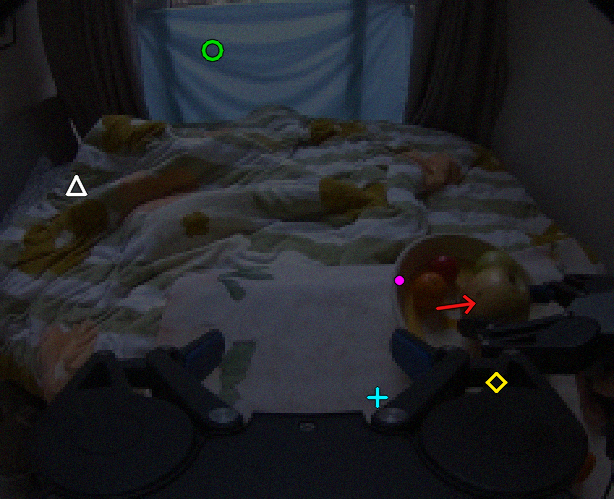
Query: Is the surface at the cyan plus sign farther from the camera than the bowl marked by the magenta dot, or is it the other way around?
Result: bowl marked by the magenta dot
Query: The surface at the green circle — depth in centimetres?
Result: 97.3
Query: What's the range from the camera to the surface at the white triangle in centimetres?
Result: 65.1
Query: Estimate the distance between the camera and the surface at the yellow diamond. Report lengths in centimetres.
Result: 7.0
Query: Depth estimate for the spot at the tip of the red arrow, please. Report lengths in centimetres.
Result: 21.8
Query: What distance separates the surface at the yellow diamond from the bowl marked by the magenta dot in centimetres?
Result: 20.1
